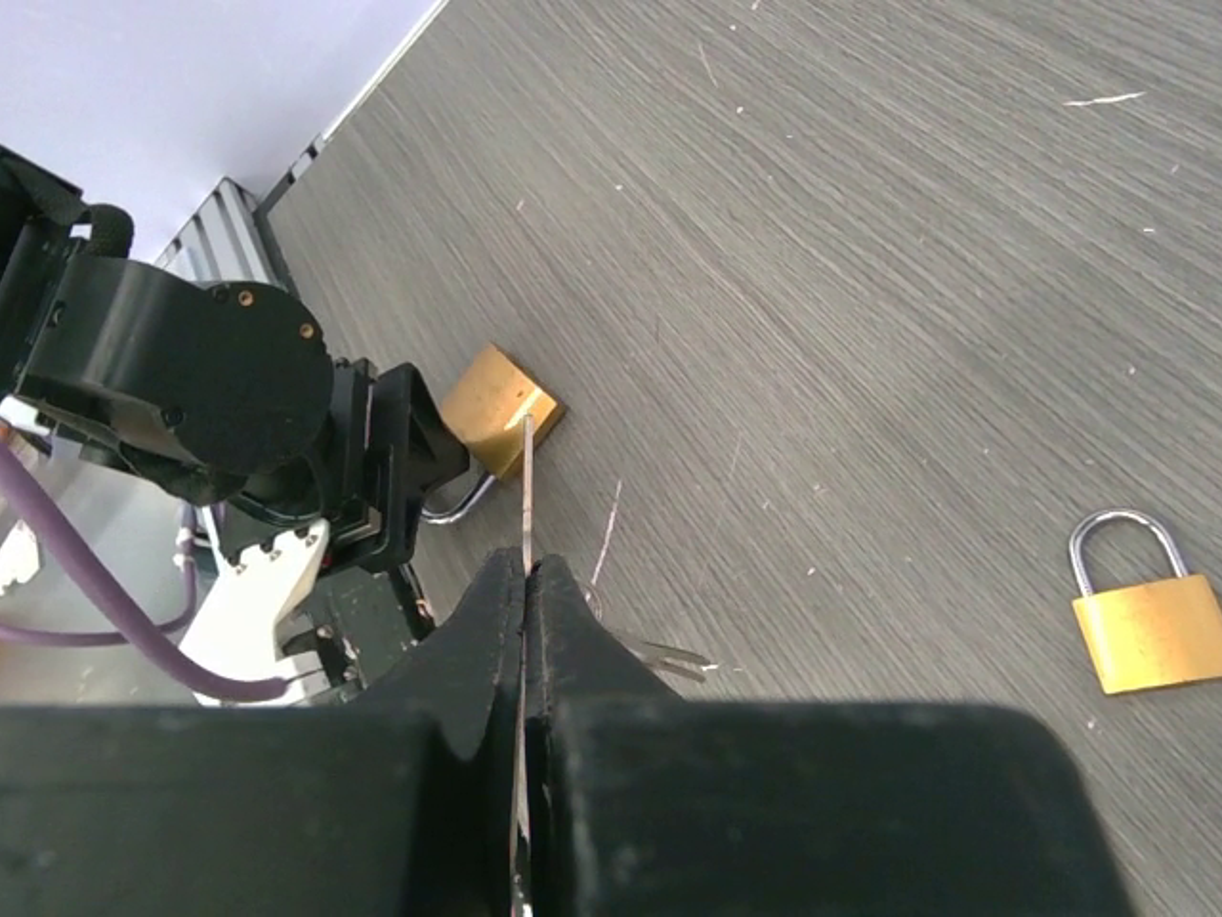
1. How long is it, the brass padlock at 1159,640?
2.3 inches.
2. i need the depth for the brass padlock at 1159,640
9.8 inches.
